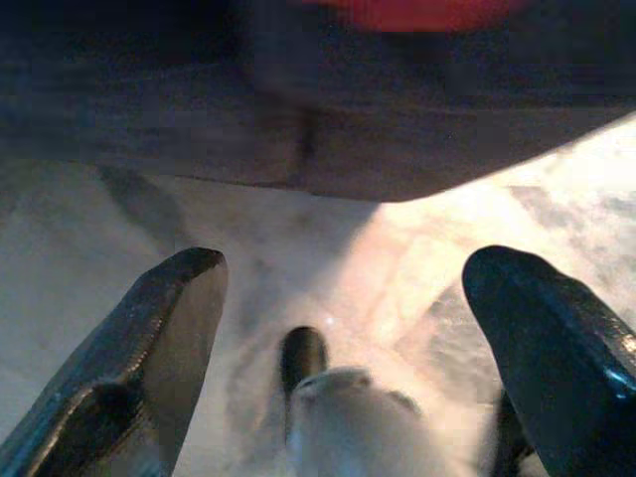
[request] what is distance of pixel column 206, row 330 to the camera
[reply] 8.6 centimeters
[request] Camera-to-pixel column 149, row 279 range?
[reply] 7.7 centimeters
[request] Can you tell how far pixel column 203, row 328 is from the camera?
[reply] 8.3 centimeters
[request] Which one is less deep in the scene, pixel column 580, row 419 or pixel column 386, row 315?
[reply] pixel column 580, row 419
